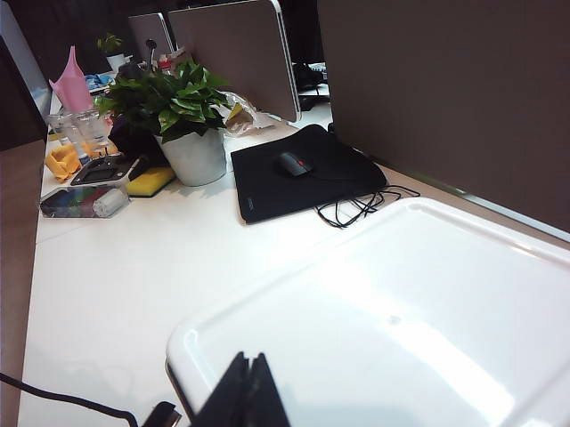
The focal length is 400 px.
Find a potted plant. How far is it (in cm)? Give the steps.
Location: (175, 106)
Edges: (157, 141), (214, 75)
Apparent size = √((214 − 157)² + (141 − 75)²) = 87 px
True size ≈ 18.5 cm
Distance = focal length × true size ÷ apparent size = 400 × 18.5 ÷ 87 = 85.1 cm
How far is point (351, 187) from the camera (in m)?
0.772
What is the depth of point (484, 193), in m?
0.645
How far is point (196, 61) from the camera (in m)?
1.769
